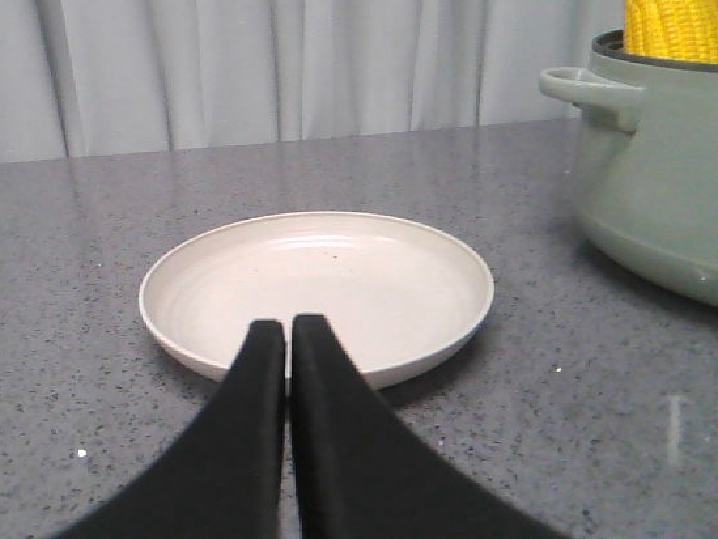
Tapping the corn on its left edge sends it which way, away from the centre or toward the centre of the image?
away from the centre
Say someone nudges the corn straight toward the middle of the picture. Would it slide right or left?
left
